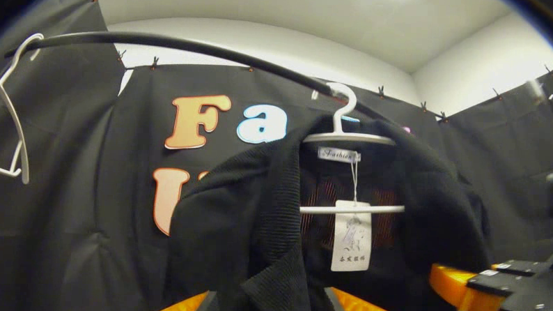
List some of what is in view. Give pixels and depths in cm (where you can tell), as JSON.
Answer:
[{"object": "empty white hanger", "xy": [0, 119]}, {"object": "black knit jacket", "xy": [251, 231], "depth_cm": 21.9}, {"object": "black rail", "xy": [175, 44], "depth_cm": 20.6}]

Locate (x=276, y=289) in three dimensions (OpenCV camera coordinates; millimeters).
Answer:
(1, 141, 174)

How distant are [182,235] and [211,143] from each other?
777 millimetres

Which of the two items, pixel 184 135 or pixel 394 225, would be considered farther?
pixel 184 135

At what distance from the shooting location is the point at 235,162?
27.1cm

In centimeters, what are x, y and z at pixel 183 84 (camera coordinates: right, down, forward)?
(-47.3, -43.7, 104.3)

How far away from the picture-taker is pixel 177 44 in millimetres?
206

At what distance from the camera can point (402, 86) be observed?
2.002m

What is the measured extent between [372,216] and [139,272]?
98.5cm

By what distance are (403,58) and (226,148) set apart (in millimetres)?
2294

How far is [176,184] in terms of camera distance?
0.858 m

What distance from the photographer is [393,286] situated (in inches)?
7.70

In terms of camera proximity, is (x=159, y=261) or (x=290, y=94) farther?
(x=290, y=94)

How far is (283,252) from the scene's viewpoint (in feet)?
0.637

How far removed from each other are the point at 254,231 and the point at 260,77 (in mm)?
1080

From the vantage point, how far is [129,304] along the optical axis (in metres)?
0.606

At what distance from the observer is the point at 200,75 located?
1081mm
